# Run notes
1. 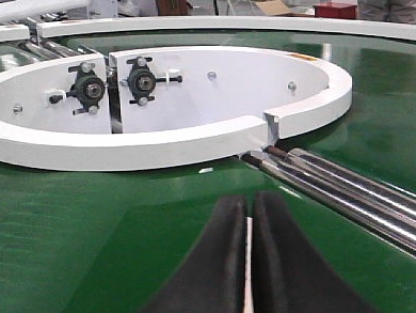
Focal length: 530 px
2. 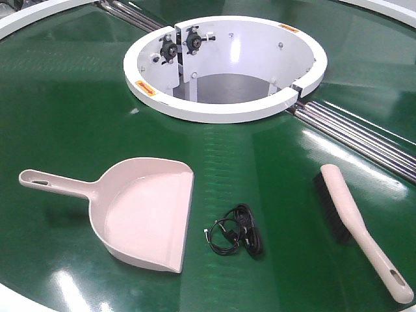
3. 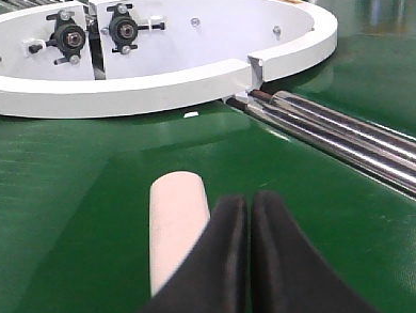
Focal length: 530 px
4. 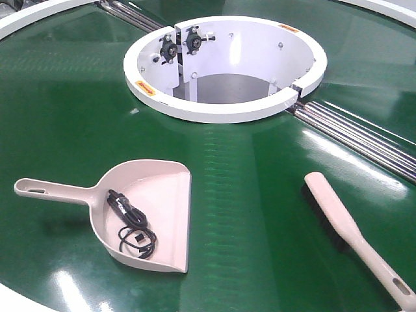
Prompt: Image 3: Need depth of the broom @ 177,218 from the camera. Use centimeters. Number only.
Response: 33.9

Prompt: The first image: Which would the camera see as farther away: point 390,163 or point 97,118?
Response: point 97,118

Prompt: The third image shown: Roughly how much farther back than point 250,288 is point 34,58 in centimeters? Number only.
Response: 88.2

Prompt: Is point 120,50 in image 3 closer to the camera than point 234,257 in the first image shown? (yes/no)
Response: No

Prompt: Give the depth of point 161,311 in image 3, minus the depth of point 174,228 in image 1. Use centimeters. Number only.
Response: -44.2

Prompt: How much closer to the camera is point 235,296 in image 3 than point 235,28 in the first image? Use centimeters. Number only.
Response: 159.6

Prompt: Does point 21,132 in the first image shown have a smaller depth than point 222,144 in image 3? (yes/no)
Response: No

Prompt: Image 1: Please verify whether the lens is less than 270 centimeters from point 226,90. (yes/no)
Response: Yes

